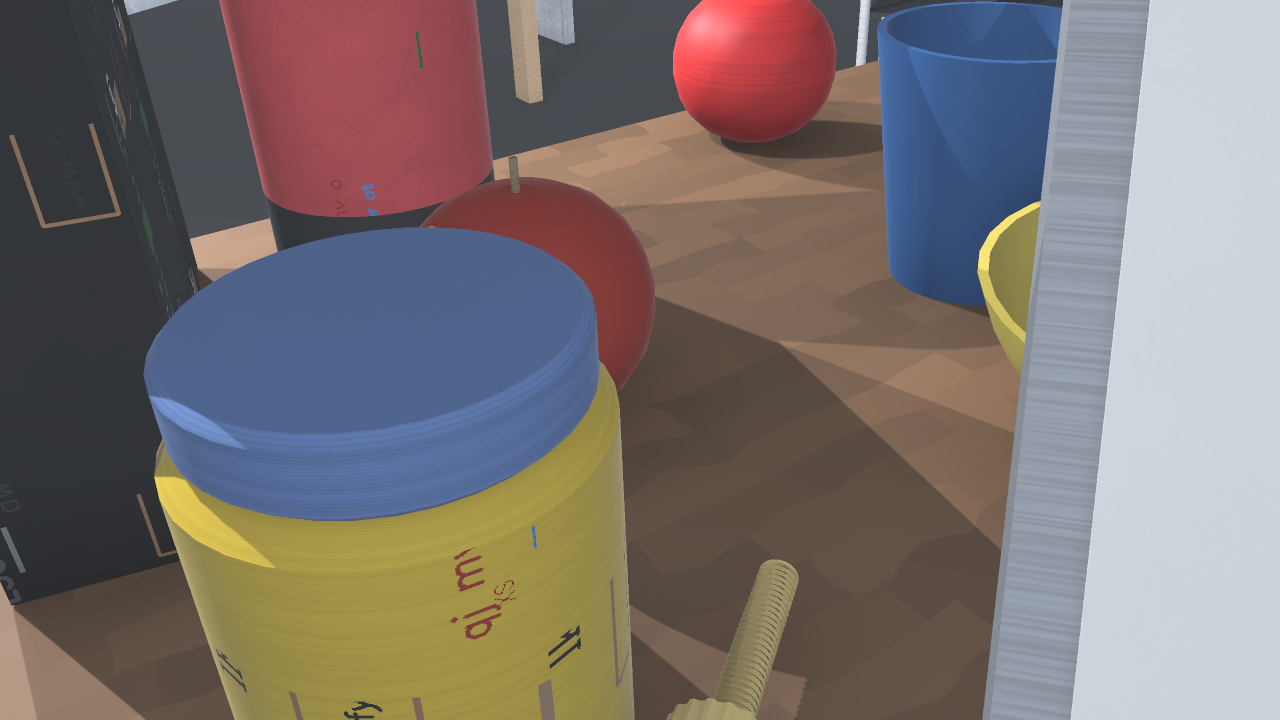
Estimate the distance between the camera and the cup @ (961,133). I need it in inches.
Roughly 13.7 inches
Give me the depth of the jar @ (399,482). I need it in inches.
Roughly 5.6 inches
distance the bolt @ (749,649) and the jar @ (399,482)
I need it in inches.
Roughly 4.4 inches
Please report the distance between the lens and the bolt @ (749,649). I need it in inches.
Roughly 8.9 inches
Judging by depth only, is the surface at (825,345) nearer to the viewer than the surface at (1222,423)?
No
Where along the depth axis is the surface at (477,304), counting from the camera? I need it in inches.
Roughly 6.7 inches
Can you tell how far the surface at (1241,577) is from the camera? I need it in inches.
Roughly 4.8 inches
